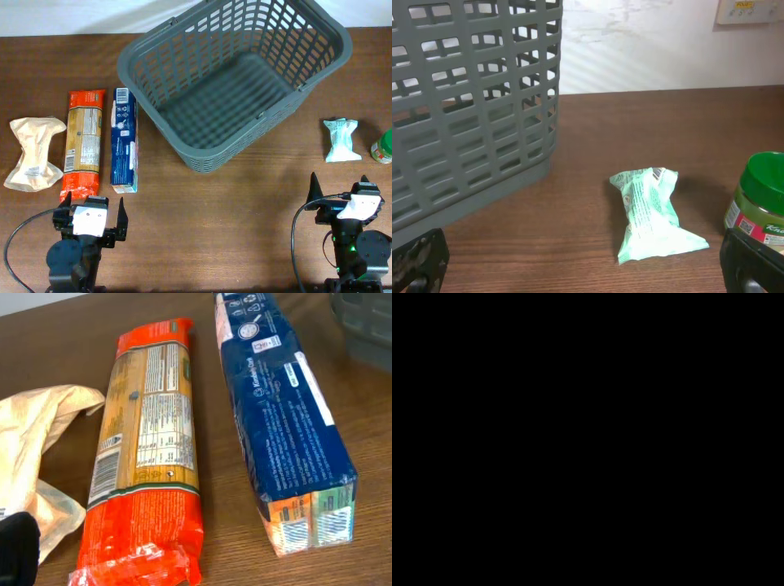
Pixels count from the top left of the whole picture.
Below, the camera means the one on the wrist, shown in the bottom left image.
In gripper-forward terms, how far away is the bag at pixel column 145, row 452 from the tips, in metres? 0.153 metres.
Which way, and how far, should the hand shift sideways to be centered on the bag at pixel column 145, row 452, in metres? Left 0.066 metres.
